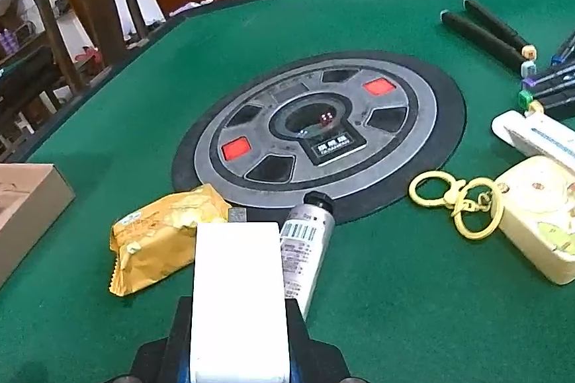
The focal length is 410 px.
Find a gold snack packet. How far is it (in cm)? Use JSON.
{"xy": [152, 241], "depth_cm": 22.2}
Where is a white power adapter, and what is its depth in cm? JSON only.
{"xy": [240, 351], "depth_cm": 9.1}
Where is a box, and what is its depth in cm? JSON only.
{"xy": [31, 196], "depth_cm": 31.8}
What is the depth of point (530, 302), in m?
0.137
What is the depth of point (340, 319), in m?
0.175
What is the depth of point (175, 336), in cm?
9.6
